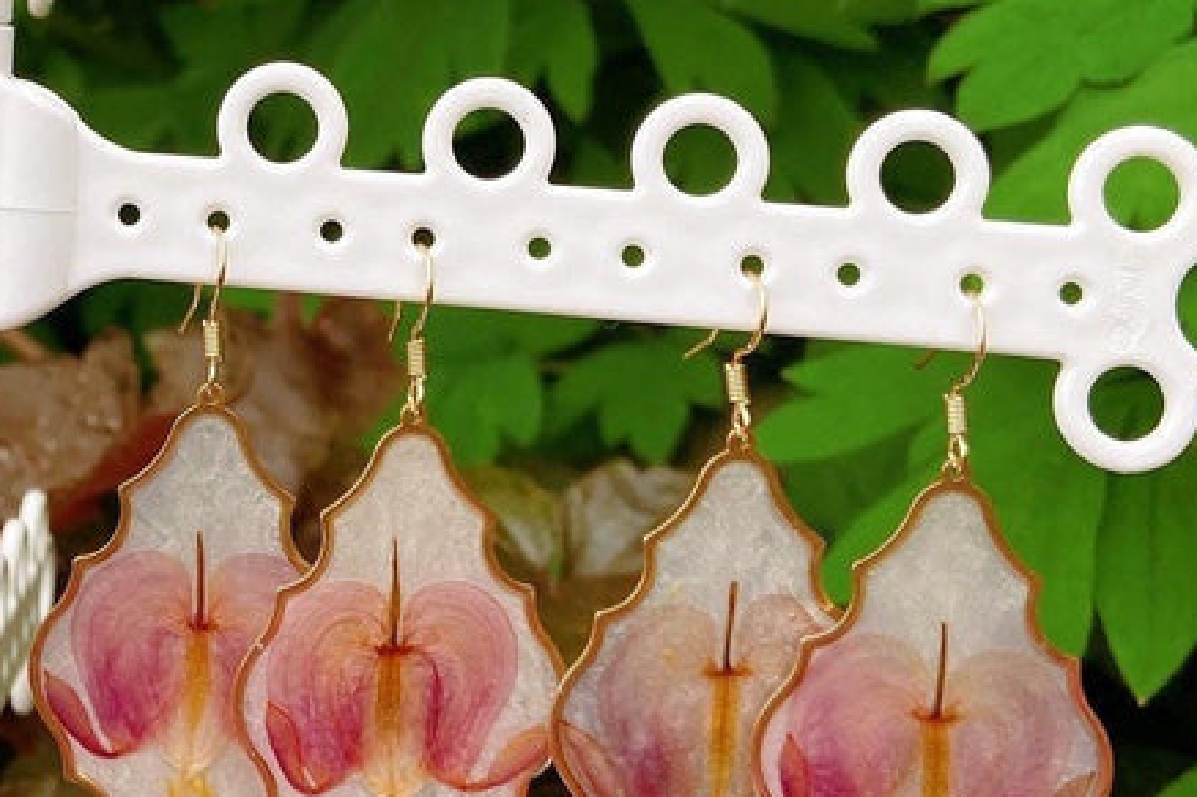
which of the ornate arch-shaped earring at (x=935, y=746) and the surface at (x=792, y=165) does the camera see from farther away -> the surface at (x=792, y=165)
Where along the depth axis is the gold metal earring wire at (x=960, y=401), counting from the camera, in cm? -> 28.8 cm
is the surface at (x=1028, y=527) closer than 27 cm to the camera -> nope
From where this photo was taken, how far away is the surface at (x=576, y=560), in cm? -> 45.0 cm
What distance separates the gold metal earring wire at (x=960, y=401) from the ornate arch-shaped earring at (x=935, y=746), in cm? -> 2.9 cm
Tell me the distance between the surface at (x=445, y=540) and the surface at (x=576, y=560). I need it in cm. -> 14.9 cm
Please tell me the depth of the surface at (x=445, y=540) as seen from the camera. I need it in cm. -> 30.1 cm
